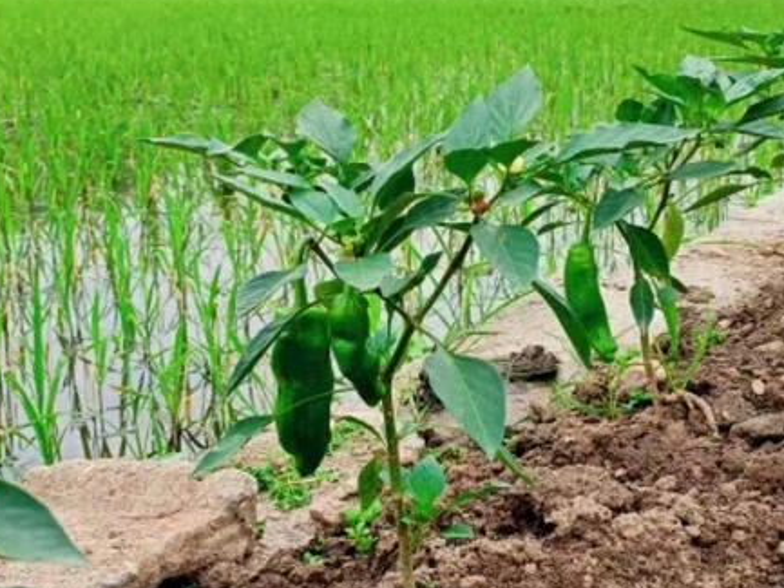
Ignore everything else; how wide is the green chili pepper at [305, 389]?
34 mm.
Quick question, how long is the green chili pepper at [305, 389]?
105 mm.
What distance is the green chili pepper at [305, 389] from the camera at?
969 mm.
